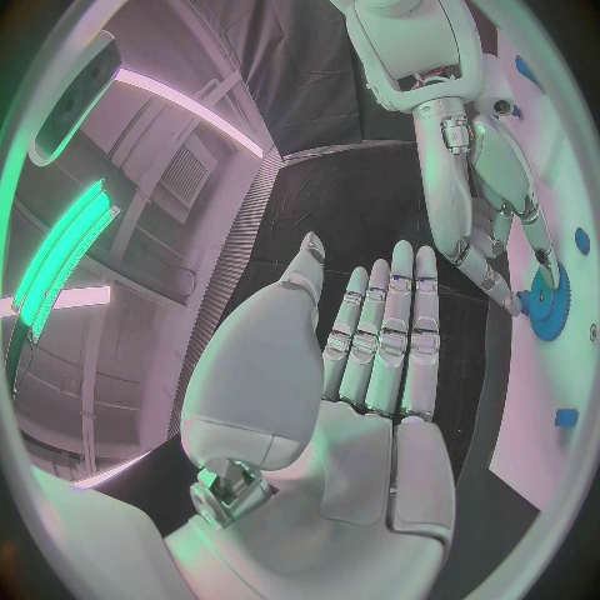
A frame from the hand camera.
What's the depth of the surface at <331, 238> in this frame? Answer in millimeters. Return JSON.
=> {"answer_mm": 886}
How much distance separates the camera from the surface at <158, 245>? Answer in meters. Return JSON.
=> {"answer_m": 1.541}
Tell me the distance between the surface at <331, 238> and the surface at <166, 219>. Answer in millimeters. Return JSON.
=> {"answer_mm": 2070}
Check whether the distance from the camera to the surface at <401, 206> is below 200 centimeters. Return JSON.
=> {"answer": true}
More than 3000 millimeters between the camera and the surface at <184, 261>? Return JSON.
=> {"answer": false}
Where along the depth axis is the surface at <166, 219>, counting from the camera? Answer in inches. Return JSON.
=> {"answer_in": 63.6}
